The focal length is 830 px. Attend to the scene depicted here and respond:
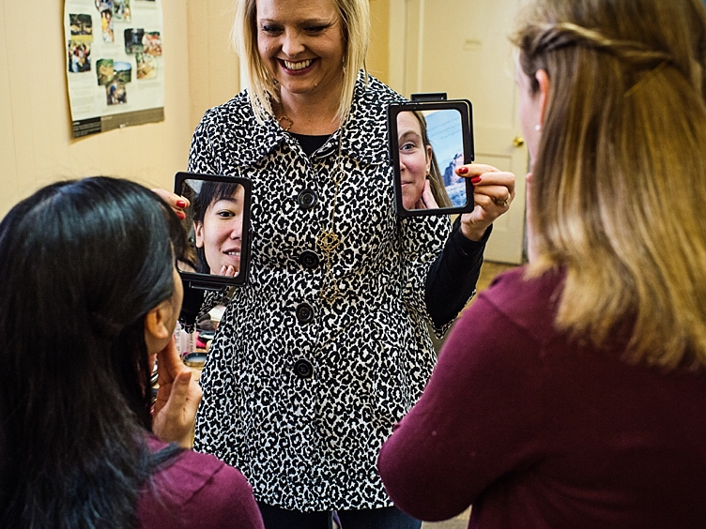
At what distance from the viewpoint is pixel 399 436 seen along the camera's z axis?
2.81ft

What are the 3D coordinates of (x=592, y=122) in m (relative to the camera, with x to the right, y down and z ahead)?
(0.21, -0.13, 0.75)

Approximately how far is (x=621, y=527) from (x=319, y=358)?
73 cm

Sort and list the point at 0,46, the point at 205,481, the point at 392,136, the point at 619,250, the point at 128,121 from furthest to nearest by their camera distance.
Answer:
the point at 128,121 > the point at 0,46 > the point at 392,136 > the point at 205,481 > the point at 619,250

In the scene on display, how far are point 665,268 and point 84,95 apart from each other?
2045 millimetres

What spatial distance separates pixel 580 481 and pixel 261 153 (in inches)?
34.3

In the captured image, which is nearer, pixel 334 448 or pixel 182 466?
pixel 182 466

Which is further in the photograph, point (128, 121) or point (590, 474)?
point (128, 121)

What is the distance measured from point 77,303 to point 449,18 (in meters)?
4.58

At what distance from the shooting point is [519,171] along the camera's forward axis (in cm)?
504

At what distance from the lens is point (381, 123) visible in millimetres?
1453

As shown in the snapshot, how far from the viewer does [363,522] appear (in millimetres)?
1411

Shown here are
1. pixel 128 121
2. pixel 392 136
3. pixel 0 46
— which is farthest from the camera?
pixel 128 121

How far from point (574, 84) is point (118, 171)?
2.13 m

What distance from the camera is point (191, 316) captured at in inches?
59.5

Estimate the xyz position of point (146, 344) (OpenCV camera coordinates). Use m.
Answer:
(-0.24, 0.09, 0.95)

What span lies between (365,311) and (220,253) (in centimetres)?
27

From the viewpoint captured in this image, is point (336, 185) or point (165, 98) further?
point (165, 98)

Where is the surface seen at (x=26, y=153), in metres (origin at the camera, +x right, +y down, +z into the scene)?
(-0.86, -0.29, 2.16)

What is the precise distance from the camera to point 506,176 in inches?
55.5

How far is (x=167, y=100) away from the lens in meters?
2.94

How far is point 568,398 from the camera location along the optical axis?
727 millimetres

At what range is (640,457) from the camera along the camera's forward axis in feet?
2.37
